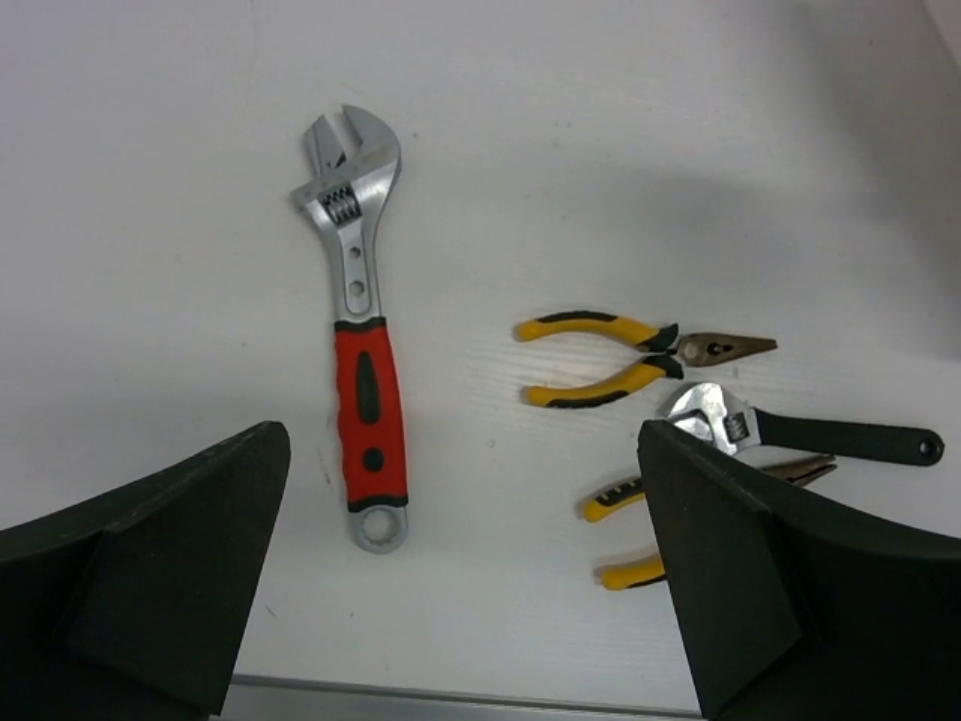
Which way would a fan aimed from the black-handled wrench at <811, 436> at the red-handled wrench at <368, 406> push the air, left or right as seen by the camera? left
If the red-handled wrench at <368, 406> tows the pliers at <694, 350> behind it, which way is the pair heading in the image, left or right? left
